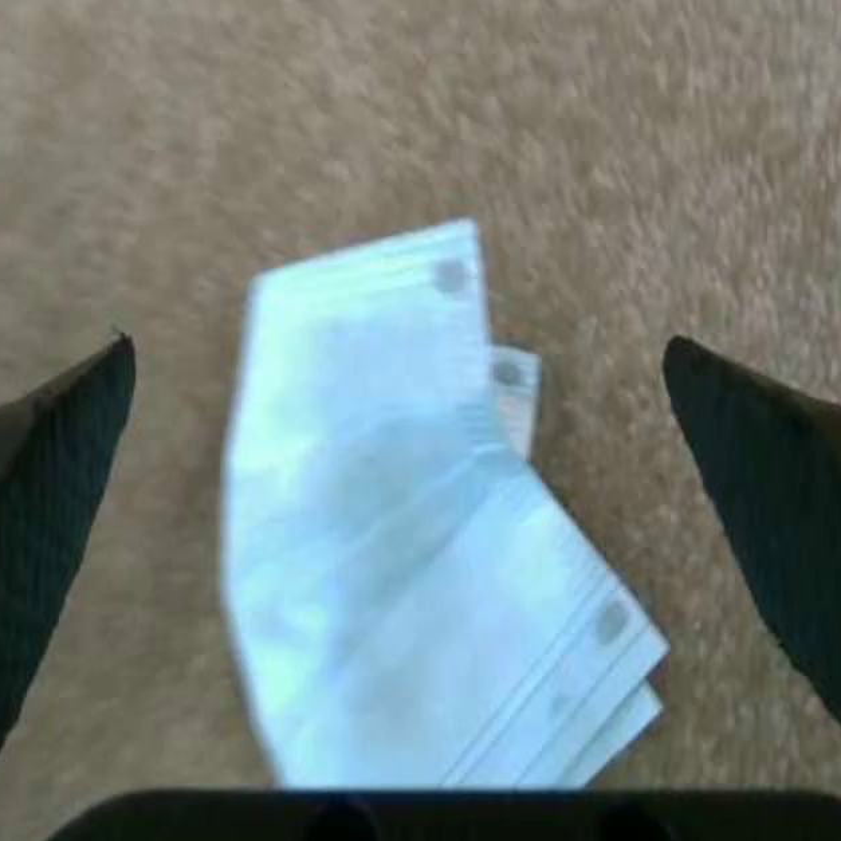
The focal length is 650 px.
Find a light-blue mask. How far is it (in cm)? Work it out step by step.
Pixel: (403, 527)
Edges: (221, 587), (551, 493)
Size in pixels = √((551 − 221)² + (587 − 493)²) = 343 px
Actual size ≈ 9.6 cm
Depth = focal length × actual size ÷ size in pixels = 650 × 9.6 ÷ 343 = 18.2 cm
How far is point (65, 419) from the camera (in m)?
0.099
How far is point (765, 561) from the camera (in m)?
0.096
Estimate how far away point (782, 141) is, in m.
0.206
